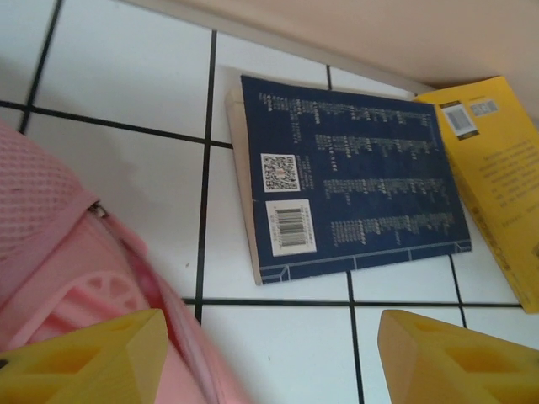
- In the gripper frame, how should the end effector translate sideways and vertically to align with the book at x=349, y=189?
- Go 5.3 centimeters right and 2.1 centimeters down.
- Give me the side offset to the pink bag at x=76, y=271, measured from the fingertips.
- Roughly 7.5 centimeters left.
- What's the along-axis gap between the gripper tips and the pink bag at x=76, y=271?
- 3.2 centimeters or so.
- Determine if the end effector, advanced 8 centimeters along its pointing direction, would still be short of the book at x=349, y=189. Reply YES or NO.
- YES.
